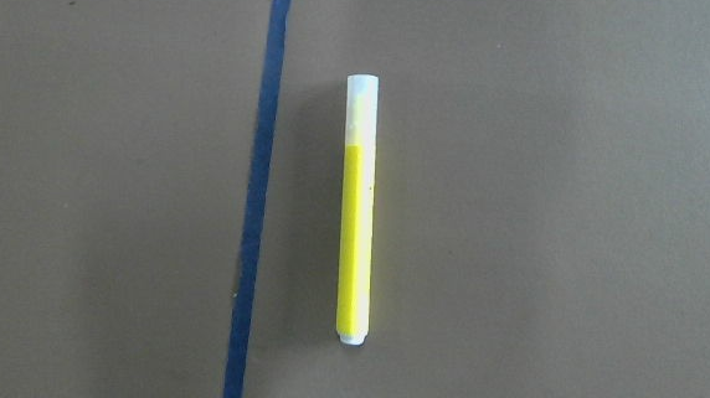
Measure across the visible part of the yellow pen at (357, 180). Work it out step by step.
Physical span ≈ 13.3 cm
Opposite edges: (351, 344), (362, 75)
Span in the image = √((362 − 351)² + (344 − 75)²) = 269 px
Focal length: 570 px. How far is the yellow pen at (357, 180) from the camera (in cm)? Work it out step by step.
Depth = focal length × physical span ÷ span in the image = 570 × 13.3 ÷ 269 = 28.2 cm
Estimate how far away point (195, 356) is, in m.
0.29
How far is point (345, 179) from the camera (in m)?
0.29
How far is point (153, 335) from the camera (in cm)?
29.3
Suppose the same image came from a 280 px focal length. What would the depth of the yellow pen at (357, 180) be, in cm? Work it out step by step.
Depth = focal length × physical span ÷ span in the image = 280 × 13.3 ÷ 269 = 13.8 cm
